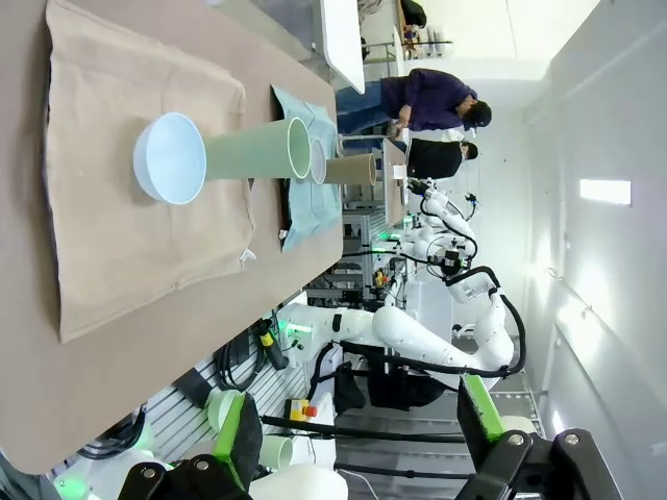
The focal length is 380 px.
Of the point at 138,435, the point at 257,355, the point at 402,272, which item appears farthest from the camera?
the point at 402,272

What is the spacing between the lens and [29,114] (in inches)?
10.59

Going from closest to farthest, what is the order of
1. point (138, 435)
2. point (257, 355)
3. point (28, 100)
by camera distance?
1. point (28, 100)
2. point (138, 435)
3. point (257, 355)

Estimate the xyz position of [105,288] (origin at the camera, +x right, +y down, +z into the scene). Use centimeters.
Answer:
(-26.0, 3.5, 39.3)

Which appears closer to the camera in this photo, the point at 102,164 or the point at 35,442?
the point at 35,442

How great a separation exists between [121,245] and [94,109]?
16.8 centimetres

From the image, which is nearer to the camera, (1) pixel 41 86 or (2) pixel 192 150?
(1) pixel 41 86

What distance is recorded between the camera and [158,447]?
2.063 feet

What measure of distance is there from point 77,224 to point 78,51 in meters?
0.20

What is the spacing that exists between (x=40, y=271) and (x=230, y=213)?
14.28 inches

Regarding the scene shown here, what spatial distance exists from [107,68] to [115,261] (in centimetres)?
23.8

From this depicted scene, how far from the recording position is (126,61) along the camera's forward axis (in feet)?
1.28

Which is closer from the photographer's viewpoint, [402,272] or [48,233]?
[48,233]

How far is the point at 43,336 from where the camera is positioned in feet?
1.00

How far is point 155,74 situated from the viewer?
0.45 metres

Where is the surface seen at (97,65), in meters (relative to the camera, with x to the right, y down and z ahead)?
(-0.267, -0.225, 0.343)

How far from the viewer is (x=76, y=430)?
335 mm

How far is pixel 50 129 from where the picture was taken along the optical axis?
0.974 ft

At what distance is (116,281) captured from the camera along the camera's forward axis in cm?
41.0

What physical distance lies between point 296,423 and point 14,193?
76.1 centimetres

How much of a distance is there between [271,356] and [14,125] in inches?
34.07

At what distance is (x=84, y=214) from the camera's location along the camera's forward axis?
0.36 metres

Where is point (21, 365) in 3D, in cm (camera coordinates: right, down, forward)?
(-29.7, 10.4, 27.1)
